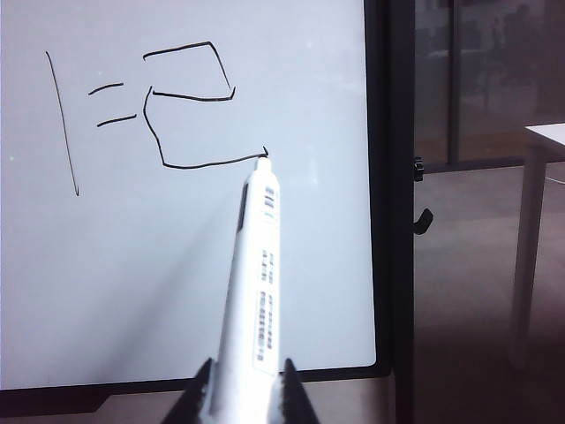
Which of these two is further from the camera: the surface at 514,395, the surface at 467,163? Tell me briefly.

Farther: the surface at 467,163

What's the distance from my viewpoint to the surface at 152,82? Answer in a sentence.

That's 0.348 m.

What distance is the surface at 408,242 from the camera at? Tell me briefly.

Approximately 0.382 m.

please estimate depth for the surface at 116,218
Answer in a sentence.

The camera is 0.394 m from the surface at 116,218.

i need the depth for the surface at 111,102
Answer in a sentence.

Its depth is about 0.354 m.

